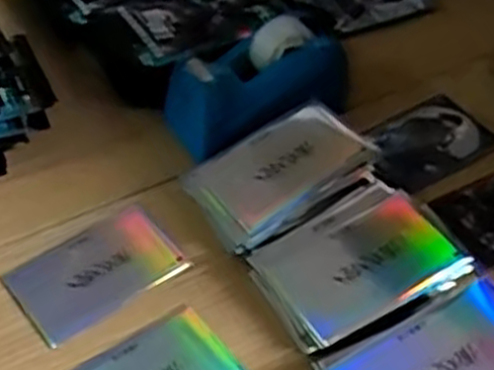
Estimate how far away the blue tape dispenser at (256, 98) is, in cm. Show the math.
Opposite edges: (164, 116), (345, 51)
True span ≈ 12.2 cm
Span in the image = sqrt((345 - 164)^2 + (116 - 51)^2) = 192 px
Focal length ≈ 810 px
Distance from the camera = focal length * true span / span in the image = 810 * 12.2 / 192 = 51.5 cm
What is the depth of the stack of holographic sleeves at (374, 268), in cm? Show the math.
Opposite edges: (272, 307), (431, 221)
True span ≈ 9.9 cm
Span in the image = sqrt((431 - 272)^2 + (307 - 221)^2) = 181 px
Distance from the camera = focal length * true span / span in the image = 810 * 9.9 / 181 = 44.3 cm
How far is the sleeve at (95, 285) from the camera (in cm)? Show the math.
Opposite edges: (26, 316), (165, 232)
True span ≈ 9.3 cm
Span in the image = sqrt((165 - 26)^2 + (316 - 232)^2) = 162 px
Distance from the camera = focal length * true span / span in the image = 810 * 9.3 / 162 = 46.5 cm
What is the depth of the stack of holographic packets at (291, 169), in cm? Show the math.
Opposite edges: (217, 235), (373, 143)
True span ≈ 10.8 cm
Span in the image = sqrt((373 - 217)^2 + (235 - 143)^2) = 181 px
Distance from the camera = focal length * true span / span in the image = 810 * 10.8 / 181 = 48.3 cm
